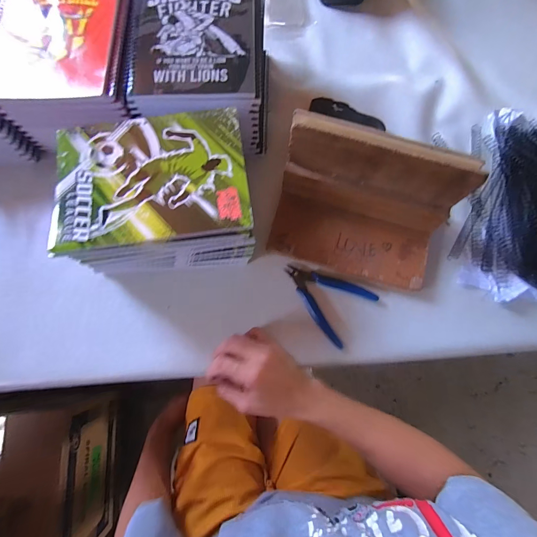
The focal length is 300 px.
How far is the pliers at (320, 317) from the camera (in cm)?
39.8
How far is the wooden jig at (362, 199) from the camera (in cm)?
35.9
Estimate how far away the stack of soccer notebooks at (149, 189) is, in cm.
36.5
